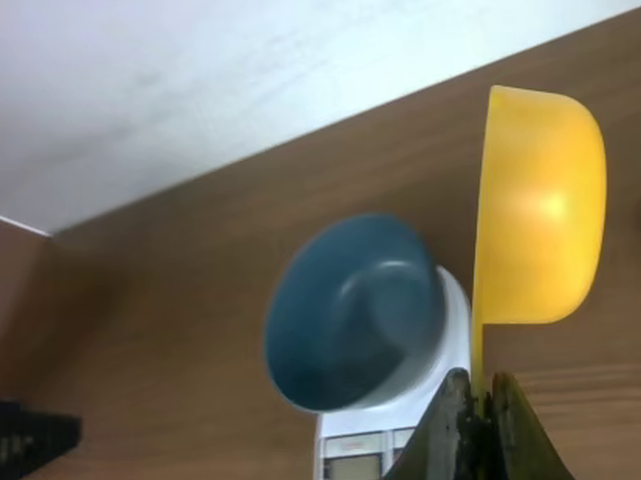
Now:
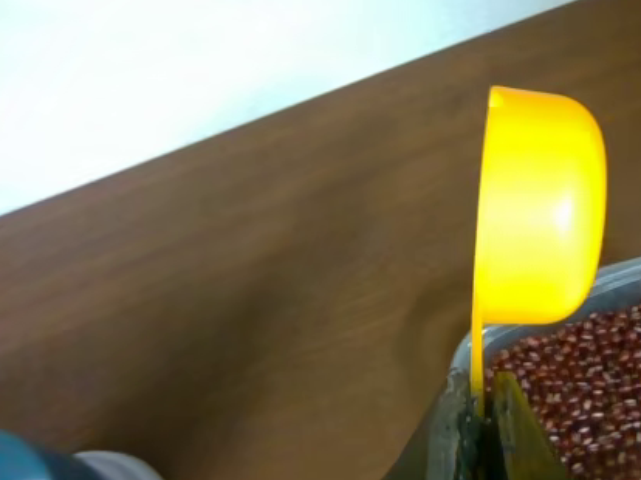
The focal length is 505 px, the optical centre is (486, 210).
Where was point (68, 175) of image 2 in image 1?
[397, 89]
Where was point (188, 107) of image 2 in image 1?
[482, 38]
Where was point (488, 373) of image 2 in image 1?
out of view
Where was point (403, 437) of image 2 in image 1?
[635, 280]
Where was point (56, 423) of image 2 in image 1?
hidden
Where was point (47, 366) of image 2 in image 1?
[385, 211]
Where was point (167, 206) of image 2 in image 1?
[461, 112]
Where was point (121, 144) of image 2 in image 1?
[434, 67]
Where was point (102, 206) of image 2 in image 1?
[417, 112]
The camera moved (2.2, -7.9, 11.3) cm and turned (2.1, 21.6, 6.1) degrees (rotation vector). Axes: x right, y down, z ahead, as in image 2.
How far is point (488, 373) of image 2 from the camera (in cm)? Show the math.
Same point in image 1: out of view, so can't triangulate
Depth by eye: about 28.9 cm
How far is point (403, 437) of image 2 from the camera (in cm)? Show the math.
Same point in image 1: (635, 280)
Lens distortion: small
Corrected for the turn = (635, 280) rotated by (-2.1, -21.6, -6.1) degrees = (448, 290)
Parallax in y = 290 - 437 = -147 px
Pixels from centre = 290 - 210 = 80 px
Depth = (focal length * move down - pixels from centre * move ahead) / parallax = (505 * (-7.9) - 80 * 11.3) / (-147) = (-3989.5 - 904) / (-147) = -4893.5 / (-147) = 33.3 cm
